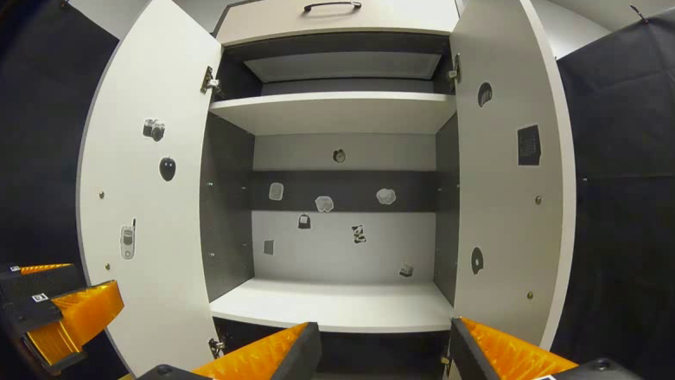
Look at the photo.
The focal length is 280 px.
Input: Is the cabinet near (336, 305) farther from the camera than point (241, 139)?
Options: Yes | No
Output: No
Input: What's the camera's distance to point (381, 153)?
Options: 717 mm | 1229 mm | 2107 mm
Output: 717 mm
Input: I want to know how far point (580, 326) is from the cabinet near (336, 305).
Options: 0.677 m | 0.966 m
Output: 0.966 m
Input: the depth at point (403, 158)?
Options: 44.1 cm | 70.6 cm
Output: 70.6 cm
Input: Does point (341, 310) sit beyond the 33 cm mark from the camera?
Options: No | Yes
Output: Yes
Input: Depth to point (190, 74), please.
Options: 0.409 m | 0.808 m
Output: 0.409 m
